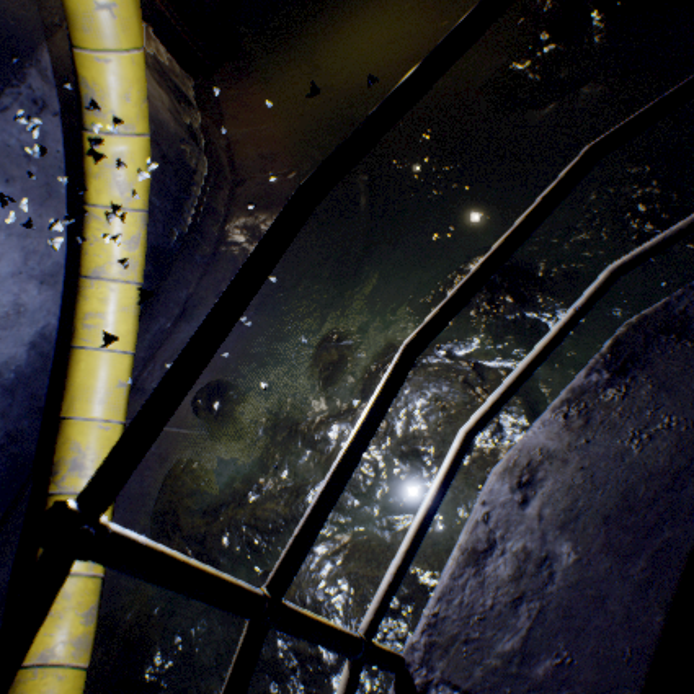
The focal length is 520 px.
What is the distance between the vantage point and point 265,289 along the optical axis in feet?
14.0

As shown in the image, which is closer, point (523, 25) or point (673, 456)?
point (673, 456)

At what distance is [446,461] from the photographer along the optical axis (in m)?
1.57

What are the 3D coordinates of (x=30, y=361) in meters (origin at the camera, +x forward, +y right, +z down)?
(3.41, -2.21, 0.10)

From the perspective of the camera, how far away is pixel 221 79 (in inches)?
283

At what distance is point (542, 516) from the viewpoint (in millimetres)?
1639

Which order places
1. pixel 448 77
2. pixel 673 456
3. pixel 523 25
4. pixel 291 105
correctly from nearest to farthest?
pixel 673 456 < pixel 523 25 < pixel 448 77 < pixel 291 105

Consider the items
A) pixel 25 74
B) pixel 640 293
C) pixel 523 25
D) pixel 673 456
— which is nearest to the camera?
pixel 673 456

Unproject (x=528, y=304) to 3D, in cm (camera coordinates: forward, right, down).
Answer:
(304, 99, -24)

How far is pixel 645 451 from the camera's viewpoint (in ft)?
5.33

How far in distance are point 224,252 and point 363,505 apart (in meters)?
2.60

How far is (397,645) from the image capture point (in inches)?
89.4

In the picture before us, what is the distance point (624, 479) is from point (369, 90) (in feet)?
17.5

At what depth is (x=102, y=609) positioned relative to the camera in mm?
3168

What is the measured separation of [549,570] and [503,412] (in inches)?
48.3

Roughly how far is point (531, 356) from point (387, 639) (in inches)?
57.1

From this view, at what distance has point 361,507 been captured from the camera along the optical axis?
2806 mm

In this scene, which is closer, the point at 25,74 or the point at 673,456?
the point at 673,456

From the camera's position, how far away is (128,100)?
9.82 ft

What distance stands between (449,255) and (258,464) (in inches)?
78.2

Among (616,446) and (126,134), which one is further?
(126,134)

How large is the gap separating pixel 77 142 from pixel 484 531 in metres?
3.60

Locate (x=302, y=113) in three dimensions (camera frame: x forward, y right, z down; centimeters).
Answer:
(595, -52, -267)
